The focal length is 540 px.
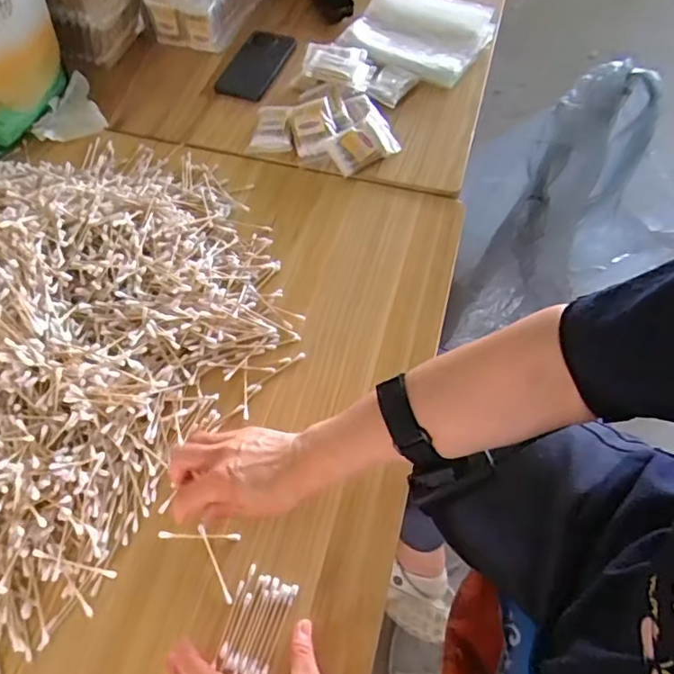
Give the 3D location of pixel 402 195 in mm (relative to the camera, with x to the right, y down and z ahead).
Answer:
(90, -194, 745)

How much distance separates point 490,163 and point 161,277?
0.64 meters

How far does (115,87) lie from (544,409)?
82.4cm

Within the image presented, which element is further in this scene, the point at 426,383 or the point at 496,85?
the point at 496,85

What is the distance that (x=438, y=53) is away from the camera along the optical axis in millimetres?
839

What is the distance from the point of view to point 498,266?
0.97 meters

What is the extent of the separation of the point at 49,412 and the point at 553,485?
476mm

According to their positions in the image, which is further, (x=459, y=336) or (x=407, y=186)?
(x=459, y=336)

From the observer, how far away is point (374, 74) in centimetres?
80.3

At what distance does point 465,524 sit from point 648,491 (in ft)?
0.57

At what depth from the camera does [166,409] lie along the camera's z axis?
558mm

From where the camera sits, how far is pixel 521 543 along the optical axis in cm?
51.2

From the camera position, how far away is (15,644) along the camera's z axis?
45.8 centimetres

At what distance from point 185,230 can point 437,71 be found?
47.1cm

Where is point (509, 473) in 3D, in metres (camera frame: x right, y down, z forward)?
(0.163, 0.129, 0.527)

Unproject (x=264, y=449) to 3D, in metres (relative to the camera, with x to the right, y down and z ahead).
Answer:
(-0.063, 0.097, 0.470)

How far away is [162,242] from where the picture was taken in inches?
25.21

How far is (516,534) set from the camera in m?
0.52

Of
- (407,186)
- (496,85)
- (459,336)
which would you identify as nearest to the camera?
(407,186)

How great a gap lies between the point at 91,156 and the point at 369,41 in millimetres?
465

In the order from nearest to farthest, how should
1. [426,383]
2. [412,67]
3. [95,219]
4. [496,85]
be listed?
[426,383] < [95,219] < [412,67] < [496,85]

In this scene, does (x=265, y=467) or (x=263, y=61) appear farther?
(x=263, y=61)

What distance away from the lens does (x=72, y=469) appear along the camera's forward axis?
49.8 cm
